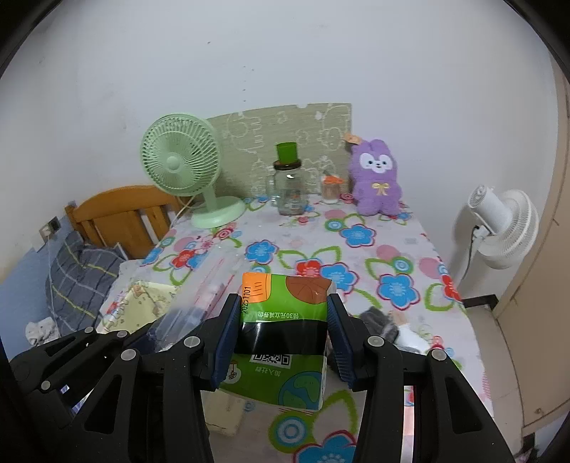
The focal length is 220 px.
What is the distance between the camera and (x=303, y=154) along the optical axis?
611mm

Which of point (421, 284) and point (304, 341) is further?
point (421, 284)

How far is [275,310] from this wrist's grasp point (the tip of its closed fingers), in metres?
0.023

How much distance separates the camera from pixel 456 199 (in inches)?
23.46

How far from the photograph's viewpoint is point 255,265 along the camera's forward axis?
43.5 centimetres

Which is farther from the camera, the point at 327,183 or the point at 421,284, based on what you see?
the point at 327,183

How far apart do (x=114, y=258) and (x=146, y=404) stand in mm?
1059

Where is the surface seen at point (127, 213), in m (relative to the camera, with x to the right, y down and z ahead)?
(-0.679, -0.134, 0.777)

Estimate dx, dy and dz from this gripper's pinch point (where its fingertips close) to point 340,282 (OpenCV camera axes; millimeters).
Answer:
(99, 31, 240)

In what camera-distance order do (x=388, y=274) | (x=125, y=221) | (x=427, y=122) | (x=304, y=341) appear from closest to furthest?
(x=304, y=341)
(x=388, y=274)
(x=427, y=122)
(x=125, y=221)

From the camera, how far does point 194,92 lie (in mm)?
512

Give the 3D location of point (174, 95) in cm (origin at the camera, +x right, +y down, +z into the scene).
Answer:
(-34.7, -47.3, 51.7)

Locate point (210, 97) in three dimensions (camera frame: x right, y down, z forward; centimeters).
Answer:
(-21.9, -43.9, 52.5)

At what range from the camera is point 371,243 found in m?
0.445

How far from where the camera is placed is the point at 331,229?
0.505m

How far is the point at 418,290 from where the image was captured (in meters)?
0.324

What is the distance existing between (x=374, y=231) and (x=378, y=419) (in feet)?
1.577

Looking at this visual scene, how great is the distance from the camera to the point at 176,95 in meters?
0.517

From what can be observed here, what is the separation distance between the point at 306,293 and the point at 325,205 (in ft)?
1.709

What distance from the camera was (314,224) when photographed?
1.738 ft

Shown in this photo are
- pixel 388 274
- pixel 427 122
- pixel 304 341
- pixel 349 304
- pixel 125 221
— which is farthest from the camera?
pixel 125 221

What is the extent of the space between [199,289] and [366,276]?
310 millimetres

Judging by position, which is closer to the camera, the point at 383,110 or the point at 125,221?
the point at 383,110

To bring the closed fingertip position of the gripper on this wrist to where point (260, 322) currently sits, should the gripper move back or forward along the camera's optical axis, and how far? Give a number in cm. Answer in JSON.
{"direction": "back", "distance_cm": 2.4}

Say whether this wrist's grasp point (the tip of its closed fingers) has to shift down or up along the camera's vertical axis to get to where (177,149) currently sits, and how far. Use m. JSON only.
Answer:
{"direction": "up", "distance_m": 0.244}

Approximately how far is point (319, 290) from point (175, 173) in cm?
46.3

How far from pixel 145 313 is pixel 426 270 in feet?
1.634
